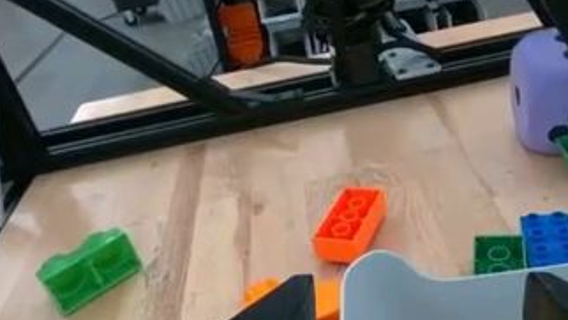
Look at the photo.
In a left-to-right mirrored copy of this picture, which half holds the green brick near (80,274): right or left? right
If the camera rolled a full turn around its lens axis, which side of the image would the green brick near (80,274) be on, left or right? left
